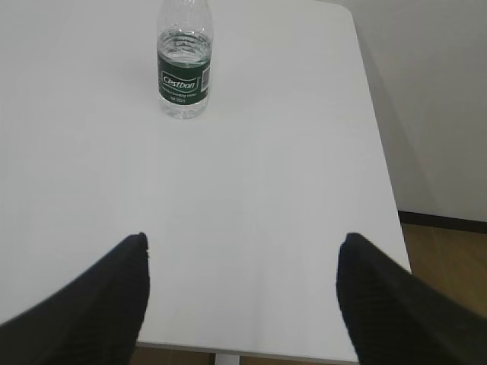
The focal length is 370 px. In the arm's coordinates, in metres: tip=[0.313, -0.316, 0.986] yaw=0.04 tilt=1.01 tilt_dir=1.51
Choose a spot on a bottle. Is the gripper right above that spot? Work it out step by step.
Bottle: at (183, 62)
Spot straight below the gripper: (194, 350)
Error right in the picture ≈ -0.030 m
Error up in the picture ≈ 0.268 m
Picture right, in the arm's axes = (cos(yaw), sin(yaw)) = (cos(0.04), sin(0.04)) = (0.999, 0.040)
Picture up, in the arm's axes = (-sin(yaw), cos(yaw)) = (-0.040, 0.999)
Move = error right · picture right + error up · picture up = -0.030 · (0.999, 0.040) + 0.268 · (-0.040, 0.999) = (-0.041, 0.267) m
New position = tip + move = (0.313, -0.316) + (-0.041, 0.267) = (0.272, -0.049) m
Length of the move = √((-0.041)² + 0.267²) = 0.270 m
Lined up (within 0.02 m)? 0.270 ≥ 0.02, so no
